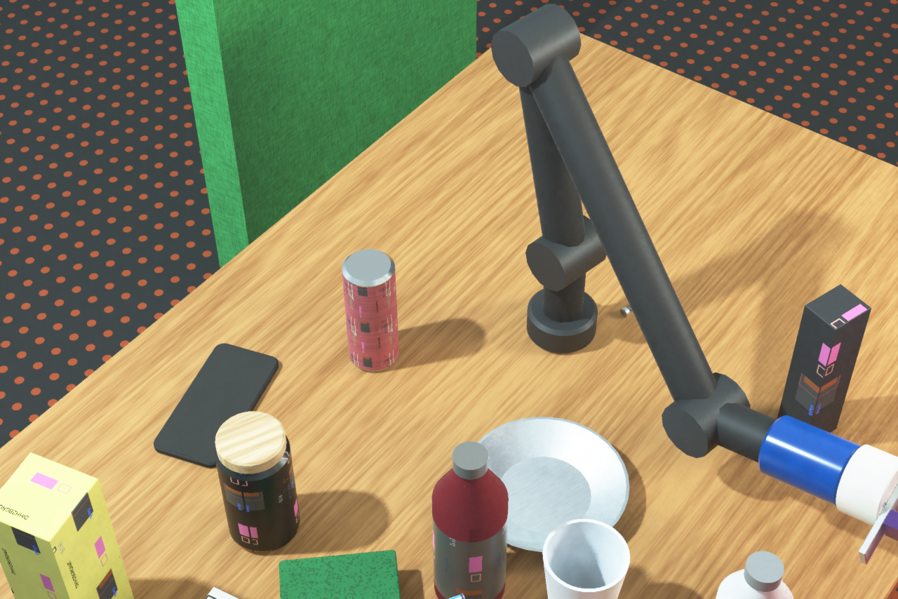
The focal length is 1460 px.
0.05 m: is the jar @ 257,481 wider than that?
Yes
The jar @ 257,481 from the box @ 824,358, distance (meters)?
0.53
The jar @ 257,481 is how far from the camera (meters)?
1.28
